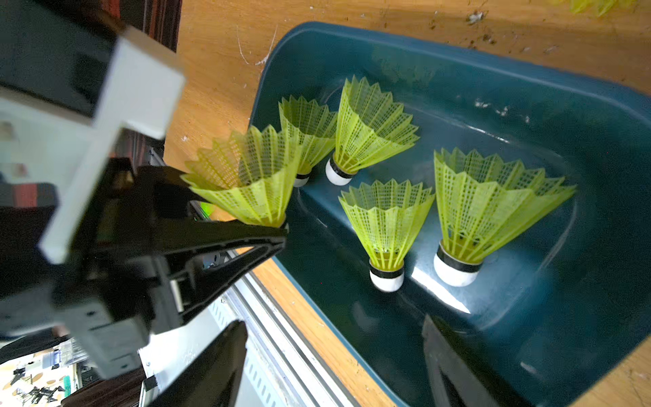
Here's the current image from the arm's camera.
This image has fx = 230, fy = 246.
**Question:** Which of these is closer to the viewer: pixel [537, 102] or pixel [217, 53]?
**Answer:** pixel [537, 102]

**Question:** checking depth order, pixel [103, 227] or pixel [383, 352] nearer the camera?
**Answer:** pixel [103, 227]

**Question:** What is the distance between pixel [494, 119] and pixel [217, 53], measured point to point in millimetres?
**Answer:** 403 mm

**Question:** Can you tell how far pixel [211, 137] is from the camera in millimetres?
**Answer:** 385 mm

**Question:** Order pixel [494, 119] and pixel [270, 95] by distance to the camera: which is closest?
**Answer:** pixel [494, 119]

